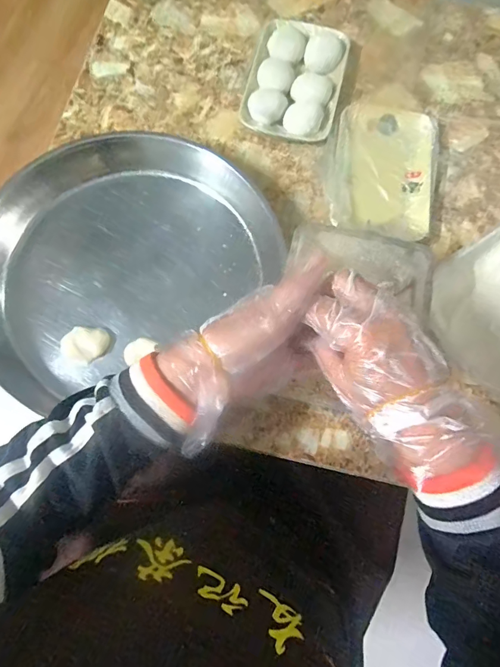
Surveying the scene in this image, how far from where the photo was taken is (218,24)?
57.6cm

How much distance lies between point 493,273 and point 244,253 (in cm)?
29.7

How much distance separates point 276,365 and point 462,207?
37.5 cm

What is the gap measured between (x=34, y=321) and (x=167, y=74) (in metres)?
0.38

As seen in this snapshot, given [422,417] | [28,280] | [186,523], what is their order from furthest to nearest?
[28,280], [186,523], [422,417]

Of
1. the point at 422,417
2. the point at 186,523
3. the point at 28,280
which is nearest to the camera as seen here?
the point at 422,417

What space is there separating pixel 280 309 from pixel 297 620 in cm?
20.5

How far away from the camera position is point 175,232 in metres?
0.50

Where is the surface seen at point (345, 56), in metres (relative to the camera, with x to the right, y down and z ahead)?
(0.130, -0.378, 0.542)

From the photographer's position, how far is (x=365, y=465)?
1.426 feet

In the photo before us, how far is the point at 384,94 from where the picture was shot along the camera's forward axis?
21.75 inches

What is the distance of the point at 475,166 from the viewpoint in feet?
1.74

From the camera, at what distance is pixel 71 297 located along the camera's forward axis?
1.555ft

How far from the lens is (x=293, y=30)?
0.54m

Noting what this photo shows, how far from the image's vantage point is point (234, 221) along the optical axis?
49.6 cm

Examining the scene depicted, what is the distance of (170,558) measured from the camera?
0.891 feet

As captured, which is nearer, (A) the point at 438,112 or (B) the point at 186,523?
(B) the point at 186,523

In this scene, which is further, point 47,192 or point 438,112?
point 438,112

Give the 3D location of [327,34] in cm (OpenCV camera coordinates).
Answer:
(10.5, -40.9, 54.4)

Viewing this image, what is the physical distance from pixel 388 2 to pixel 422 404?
64.6 cm

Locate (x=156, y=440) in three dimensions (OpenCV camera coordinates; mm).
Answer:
(-66, 76, 283)

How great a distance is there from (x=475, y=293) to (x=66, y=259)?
1.606 feet

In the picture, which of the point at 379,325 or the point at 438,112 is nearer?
the point at 379,325
